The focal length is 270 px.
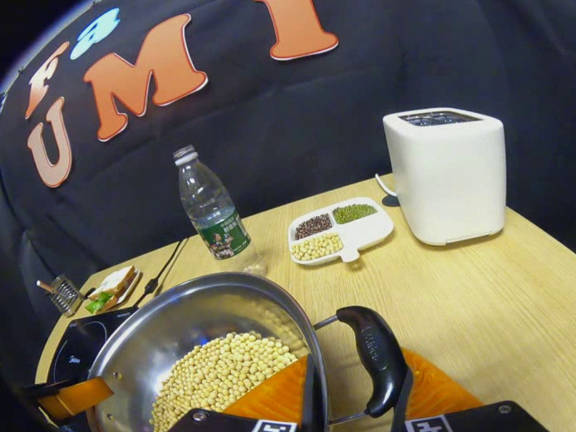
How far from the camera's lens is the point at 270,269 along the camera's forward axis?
382 millimetres

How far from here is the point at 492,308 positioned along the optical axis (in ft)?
0.562

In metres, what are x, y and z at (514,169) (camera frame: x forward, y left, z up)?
(0.518, -0.604, 0.166)

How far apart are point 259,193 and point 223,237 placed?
34.6 centimetres

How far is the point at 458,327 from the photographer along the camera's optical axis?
0.571 feet

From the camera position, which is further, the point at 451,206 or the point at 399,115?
the point at 399,115

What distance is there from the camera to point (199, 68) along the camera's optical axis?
515mm

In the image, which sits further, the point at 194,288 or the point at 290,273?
the point at 290,273

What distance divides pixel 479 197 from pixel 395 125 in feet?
0.458

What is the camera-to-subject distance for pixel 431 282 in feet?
0.780

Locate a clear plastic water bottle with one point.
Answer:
(210,210)

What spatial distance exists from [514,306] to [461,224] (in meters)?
0.123

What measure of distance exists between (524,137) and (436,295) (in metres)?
0.610

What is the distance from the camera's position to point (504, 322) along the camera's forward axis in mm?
152

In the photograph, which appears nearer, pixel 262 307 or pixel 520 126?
pixel 262 307

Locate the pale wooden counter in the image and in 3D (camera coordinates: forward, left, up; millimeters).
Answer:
(519, 303), at (158, -205, -89)

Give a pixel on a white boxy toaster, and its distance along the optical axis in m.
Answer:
(449, 175), 0.232 m

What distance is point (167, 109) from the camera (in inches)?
21.94

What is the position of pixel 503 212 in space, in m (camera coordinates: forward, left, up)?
(0.234, -0.246, 0.010)

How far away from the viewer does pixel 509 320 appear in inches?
5.93
